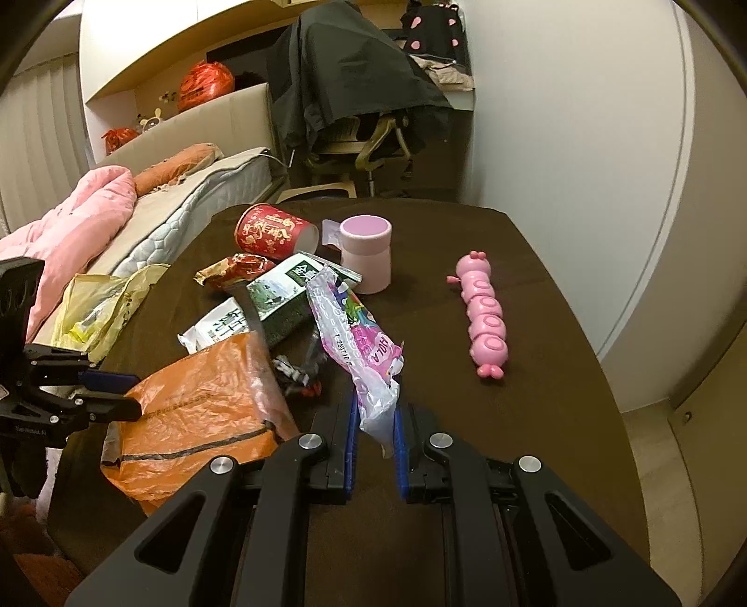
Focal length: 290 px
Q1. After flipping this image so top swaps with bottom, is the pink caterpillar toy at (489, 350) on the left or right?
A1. Right.

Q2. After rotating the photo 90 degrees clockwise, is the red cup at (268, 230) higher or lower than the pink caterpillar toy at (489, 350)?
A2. Higher.

